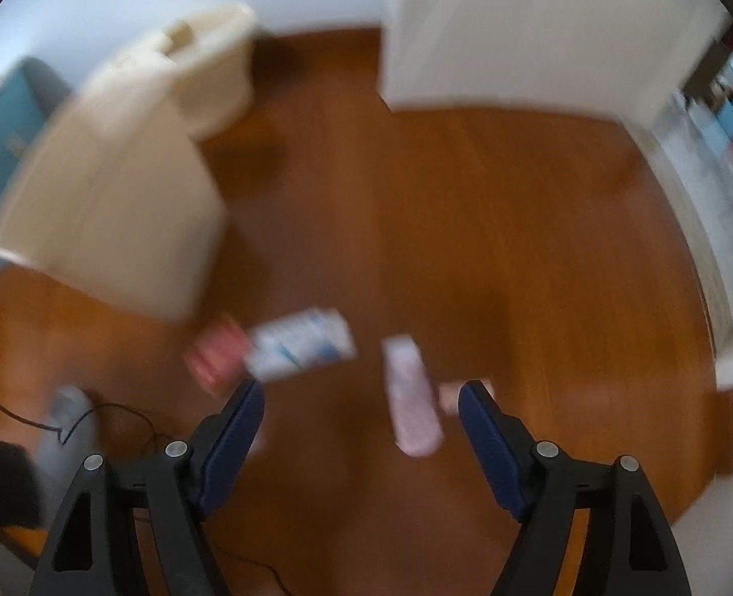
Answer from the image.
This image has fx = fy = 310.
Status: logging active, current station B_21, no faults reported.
Kindly provide the distance between the spot located at 110,198 and the spot located at 303,344. (in cm)
27.5

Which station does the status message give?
Station B_21.

As seen in the photo, which lies farther from the camera: the spot located at 303,344 or the spot located at 110,198?
spot located at 303,344

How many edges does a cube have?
A cube has twelve edges.

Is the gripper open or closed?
It is open.

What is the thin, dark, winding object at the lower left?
It looks like a cable.

Please report the distance between the lens and the spot located at 412,397. (in cm)
37.7

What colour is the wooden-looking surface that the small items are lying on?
It is reddish brown.

